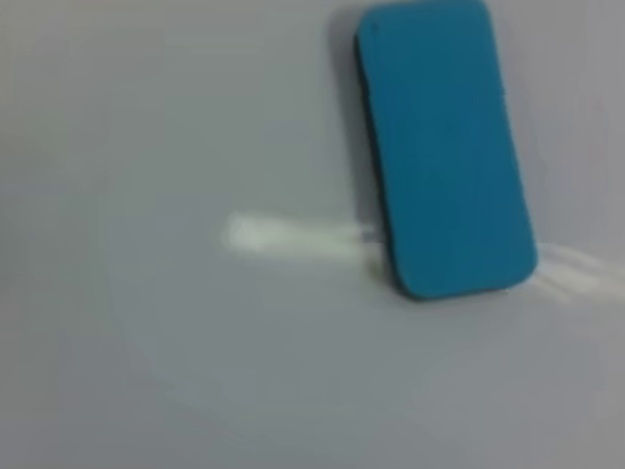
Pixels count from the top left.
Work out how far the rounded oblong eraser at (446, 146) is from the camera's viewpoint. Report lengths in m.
0.335 metres
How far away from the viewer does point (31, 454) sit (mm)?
324 millimetres
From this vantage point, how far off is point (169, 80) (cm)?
34.6 centimetres
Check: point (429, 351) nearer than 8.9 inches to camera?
No
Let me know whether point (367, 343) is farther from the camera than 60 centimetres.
No
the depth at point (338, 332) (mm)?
337 millimetres
